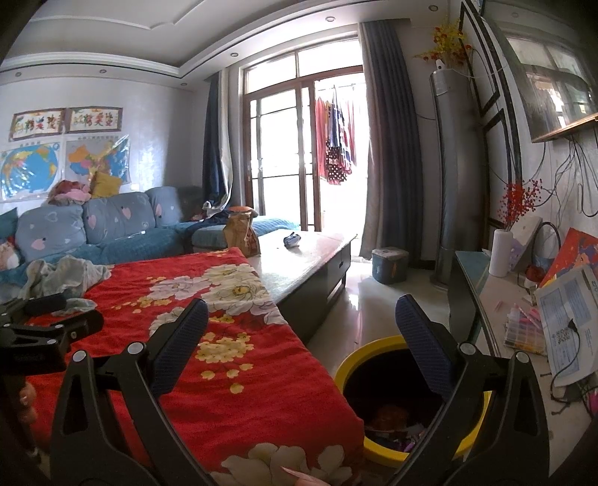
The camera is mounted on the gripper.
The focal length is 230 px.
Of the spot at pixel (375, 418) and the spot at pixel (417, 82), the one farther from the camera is the spot at pixel (417, 82).
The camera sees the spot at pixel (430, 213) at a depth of 6.1 feet.
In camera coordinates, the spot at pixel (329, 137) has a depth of 9.1 feet.
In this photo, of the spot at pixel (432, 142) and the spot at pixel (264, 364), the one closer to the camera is the spot at pixel (264, 364).
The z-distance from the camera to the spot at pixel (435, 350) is 0.2 feet.
